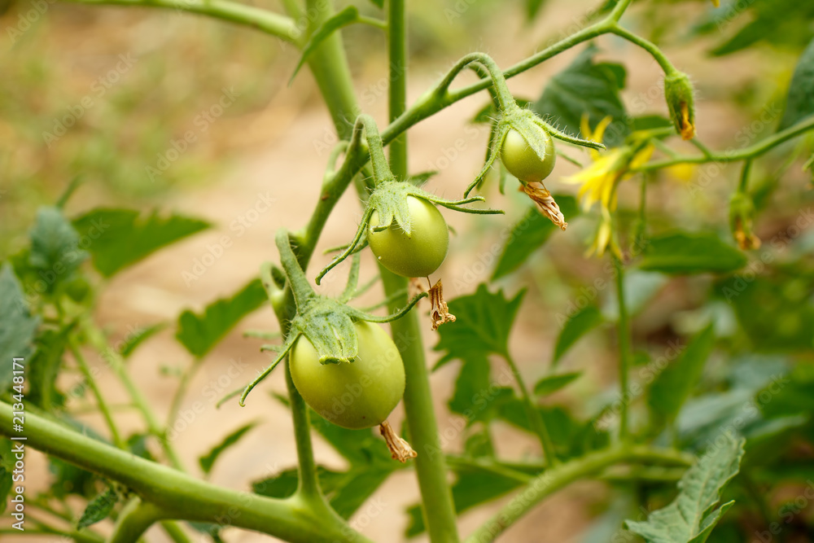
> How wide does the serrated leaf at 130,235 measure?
The serrated leaf at 130,235: about 2.0 centimetres.
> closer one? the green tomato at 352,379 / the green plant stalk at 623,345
Should be the green tomato.
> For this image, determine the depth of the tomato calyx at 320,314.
I'd say 25.5 centimetres.
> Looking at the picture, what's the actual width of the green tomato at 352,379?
About 2.6 centimetres.
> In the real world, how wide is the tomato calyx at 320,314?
3.3 centimetres, roughly.
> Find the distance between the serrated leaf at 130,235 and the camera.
39.9 centimetres or so.
